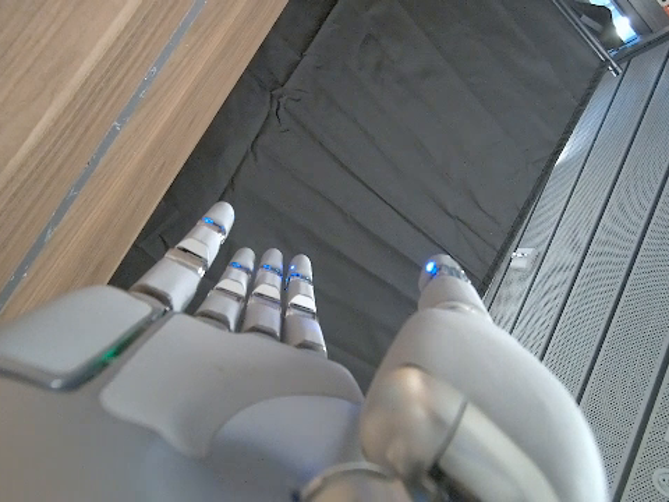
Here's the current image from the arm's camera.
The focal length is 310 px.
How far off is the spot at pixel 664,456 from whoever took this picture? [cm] 100.3 cm
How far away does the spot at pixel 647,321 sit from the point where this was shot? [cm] 123.2 cm
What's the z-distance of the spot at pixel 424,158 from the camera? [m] 0.883 m
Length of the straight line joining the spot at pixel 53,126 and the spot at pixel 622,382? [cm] 168.4 cm
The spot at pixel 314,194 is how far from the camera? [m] 0.745 m
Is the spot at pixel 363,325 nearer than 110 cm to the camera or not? Yes
